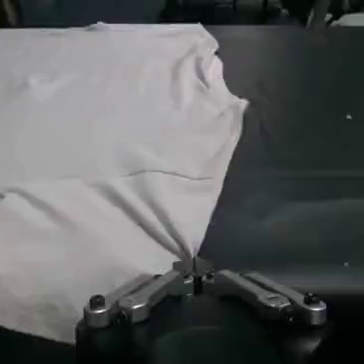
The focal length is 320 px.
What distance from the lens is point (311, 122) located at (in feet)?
1.284

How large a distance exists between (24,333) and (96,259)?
0.214 ft

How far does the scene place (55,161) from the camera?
13.01 inches

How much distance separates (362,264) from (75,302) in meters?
0.210

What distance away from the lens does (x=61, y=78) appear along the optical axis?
1.555 ft

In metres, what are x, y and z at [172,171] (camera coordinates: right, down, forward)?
(-0.009, -0.010, 0.318)

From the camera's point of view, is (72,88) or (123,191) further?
(72,88)

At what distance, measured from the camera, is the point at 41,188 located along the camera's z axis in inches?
11.49

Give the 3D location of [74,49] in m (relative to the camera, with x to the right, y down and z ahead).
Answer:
(-0.188, -0.232, 0.561)

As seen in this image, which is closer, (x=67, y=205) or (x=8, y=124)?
(x=67, y=205)

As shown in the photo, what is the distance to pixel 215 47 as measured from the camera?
56.4cm

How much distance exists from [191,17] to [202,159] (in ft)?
4.758

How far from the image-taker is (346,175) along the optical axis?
1.050ft

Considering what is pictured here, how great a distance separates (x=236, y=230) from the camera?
0.880ft

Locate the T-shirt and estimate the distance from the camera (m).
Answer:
(77, 129), 0.377 m

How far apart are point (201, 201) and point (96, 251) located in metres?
0.104

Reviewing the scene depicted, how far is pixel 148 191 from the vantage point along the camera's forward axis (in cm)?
29.3

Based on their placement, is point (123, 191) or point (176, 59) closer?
point (123, 191)
